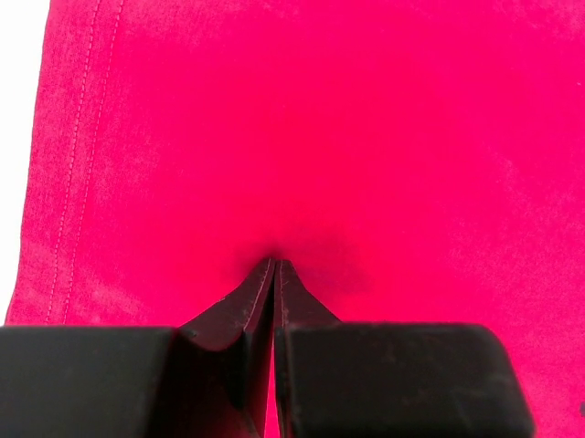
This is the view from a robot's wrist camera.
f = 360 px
From the camera, how far is the red cloth near (390, 146)? Answer: 5.6 inches or so.
How far to the left or right of where the gripper is pointing is the red cloth near (390, 146)? Answer: Around 1.8 inches right.
